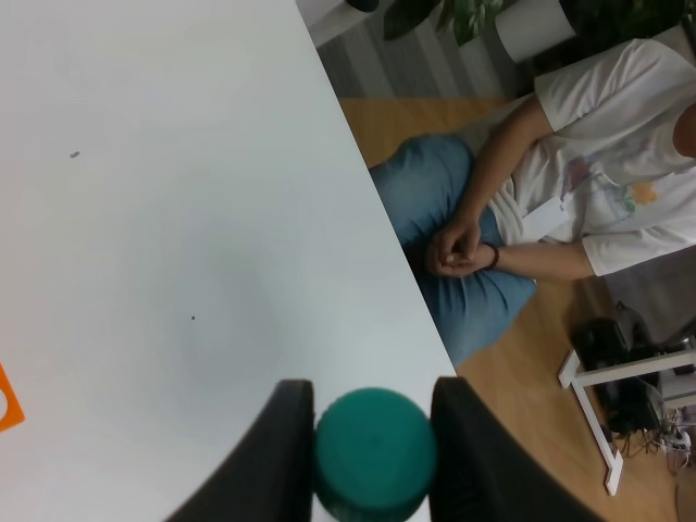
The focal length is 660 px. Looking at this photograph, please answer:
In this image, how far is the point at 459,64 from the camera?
2.67m

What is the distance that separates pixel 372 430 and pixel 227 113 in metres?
0.44

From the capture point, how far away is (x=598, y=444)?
278.6 cm

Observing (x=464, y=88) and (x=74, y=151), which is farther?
(x=464, y=88)

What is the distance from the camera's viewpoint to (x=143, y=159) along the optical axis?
0.43 metres

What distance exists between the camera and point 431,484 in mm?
103

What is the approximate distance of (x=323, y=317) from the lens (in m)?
0.52

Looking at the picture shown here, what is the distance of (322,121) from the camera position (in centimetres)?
62.2

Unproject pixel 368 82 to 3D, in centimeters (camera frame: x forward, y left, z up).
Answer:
(199.3, -4.0, 55.2)

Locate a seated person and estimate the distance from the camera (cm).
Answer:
(567, 164), 118.4 cm

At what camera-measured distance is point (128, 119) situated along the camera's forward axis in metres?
0.43

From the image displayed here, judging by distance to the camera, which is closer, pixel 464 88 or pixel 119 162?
pixel 119 162

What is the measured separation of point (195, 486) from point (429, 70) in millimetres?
2214

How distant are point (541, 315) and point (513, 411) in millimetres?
605

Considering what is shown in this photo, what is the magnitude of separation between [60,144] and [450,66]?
2367 millimetres

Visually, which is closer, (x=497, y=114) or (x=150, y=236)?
(x=150, y=236)

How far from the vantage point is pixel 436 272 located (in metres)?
1.12

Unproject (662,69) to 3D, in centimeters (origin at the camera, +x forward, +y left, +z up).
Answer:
(111.0, -51.3, 32.7)
